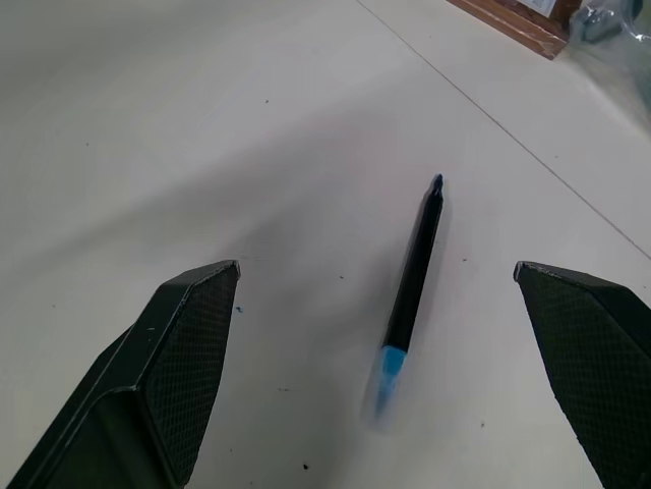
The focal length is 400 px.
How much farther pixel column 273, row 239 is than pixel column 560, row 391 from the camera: 0.116 meters.
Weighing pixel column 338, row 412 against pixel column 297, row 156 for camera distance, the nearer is pixel column 338, row 412.
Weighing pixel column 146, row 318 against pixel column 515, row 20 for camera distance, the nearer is pixel column 146, row 318.
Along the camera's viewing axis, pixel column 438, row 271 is 0.211 meters out.
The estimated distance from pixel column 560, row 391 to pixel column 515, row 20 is 0.333 meters.
